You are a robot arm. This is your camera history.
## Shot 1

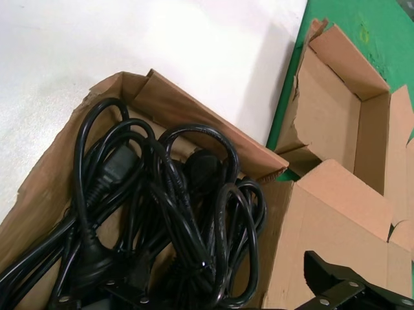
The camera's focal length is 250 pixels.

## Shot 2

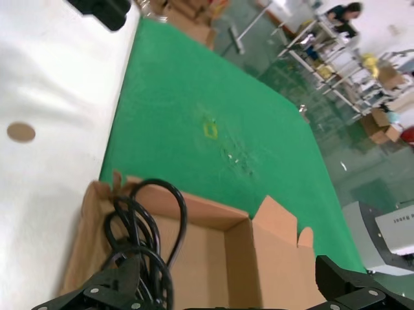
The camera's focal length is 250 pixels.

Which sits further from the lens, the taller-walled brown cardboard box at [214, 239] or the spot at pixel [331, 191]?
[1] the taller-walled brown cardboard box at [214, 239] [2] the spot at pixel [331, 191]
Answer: [2]
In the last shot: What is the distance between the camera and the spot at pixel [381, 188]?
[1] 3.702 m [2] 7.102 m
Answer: [1]
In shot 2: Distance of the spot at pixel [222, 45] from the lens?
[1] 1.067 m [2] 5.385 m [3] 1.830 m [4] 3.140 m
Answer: [4]
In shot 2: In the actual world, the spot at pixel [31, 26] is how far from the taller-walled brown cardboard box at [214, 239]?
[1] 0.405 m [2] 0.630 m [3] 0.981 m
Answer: [1]
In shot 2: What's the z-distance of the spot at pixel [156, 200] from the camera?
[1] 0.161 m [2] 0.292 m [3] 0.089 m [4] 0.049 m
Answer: [2]
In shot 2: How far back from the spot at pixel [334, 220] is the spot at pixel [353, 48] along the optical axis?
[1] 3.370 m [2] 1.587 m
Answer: [1]
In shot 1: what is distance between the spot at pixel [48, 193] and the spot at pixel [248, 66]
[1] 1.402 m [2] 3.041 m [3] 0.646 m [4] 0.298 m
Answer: [4]
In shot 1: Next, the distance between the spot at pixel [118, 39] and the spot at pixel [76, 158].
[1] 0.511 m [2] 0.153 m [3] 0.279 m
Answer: [2]
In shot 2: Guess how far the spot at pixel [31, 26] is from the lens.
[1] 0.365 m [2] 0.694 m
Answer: [1]
